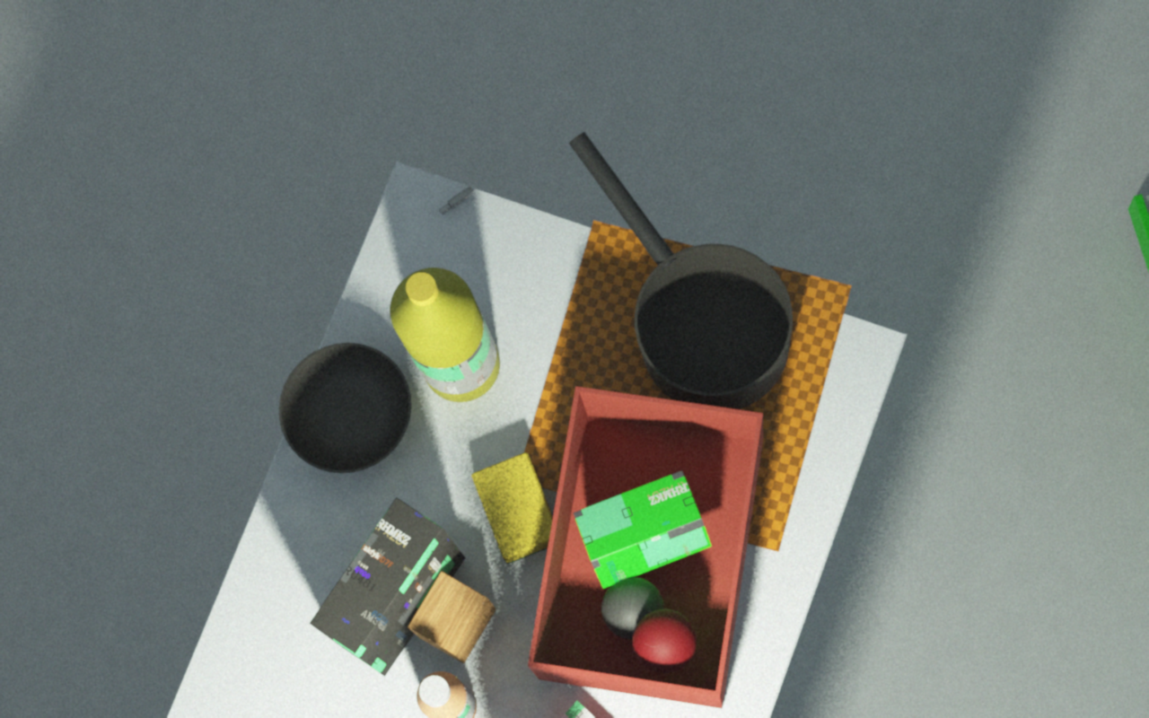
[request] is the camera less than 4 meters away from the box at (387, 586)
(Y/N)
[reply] Y
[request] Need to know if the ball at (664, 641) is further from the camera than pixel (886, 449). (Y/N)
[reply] N
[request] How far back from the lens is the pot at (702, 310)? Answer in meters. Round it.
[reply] 2.6 meters
